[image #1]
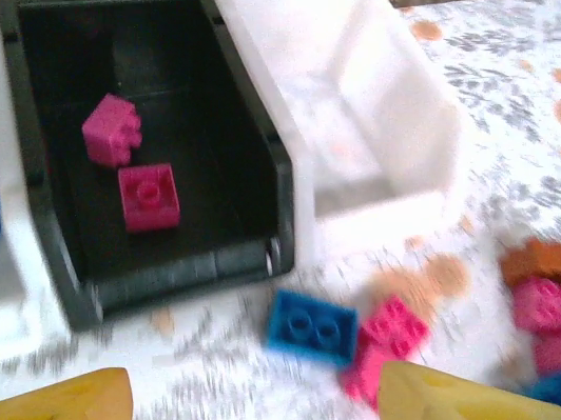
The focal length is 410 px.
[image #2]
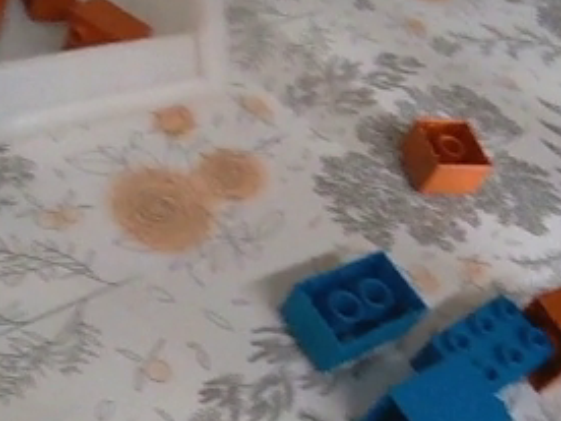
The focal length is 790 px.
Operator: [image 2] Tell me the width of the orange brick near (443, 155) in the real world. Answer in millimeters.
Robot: 41
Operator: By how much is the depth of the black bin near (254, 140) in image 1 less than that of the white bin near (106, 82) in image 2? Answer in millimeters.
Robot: 101
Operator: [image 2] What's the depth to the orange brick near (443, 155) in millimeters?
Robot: 375
